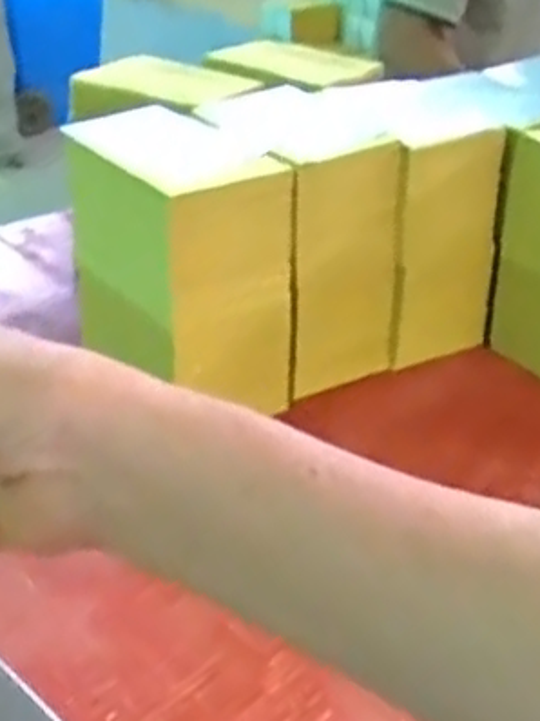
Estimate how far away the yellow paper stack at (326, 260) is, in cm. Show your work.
Edge pixels: (296, 88), (296, 399)
True span ~ 29.3 cm
Span in pixels = 399 - 88 = 311 px
Focal length ~ 1020 px
Distance = focal length * true span / span in pixels = 1020 * 29.3 / 311 = 96.1 cm
